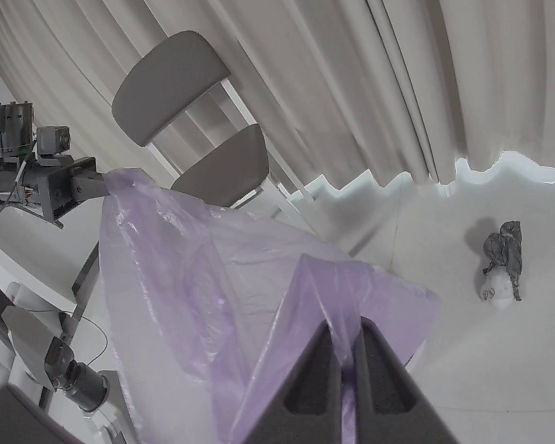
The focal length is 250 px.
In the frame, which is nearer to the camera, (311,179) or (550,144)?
(550,144)

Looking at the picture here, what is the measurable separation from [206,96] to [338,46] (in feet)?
1.884

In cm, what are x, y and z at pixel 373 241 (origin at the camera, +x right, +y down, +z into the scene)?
(30.9, 7.0, 76.8)

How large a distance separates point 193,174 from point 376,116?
60.2cm

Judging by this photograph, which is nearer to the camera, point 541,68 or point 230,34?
point 541,68

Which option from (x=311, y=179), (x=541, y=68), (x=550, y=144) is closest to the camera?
(x=541, y=68)

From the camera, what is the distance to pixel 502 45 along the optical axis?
1.073 ft

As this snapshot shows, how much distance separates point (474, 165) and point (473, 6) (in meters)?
0.484

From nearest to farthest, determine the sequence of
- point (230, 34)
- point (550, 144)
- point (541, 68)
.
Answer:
point (541, 68) → point (550, 144) → point (230, 34)

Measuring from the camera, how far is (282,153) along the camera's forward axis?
1002 mm

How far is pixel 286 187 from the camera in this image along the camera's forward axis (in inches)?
44.08

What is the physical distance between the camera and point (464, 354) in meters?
0.425

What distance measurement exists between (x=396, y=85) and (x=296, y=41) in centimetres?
33.0

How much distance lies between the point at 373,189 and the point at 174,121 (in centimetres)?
90.6

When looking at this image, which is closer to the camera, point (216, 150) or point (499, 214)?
point (499, 214)

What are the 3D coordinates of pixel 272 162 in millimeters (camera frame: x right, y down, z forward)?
(-24, -240, 1006)

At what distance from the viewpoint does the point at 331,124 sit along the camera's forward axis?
0.800 meters

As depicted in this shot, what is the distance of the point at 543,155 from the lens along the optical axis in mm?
429

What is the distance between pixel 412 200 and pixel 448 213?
0.143 m

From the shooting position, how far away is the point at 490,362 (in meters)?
0.375

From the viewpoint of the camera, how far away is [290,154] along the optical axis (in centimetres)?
100.6

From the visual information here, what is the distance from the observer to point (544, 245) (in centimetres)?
39.7

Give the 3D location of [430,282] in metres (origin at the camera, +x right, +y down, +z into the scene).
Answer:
(0.401, 0.175, 0.577)
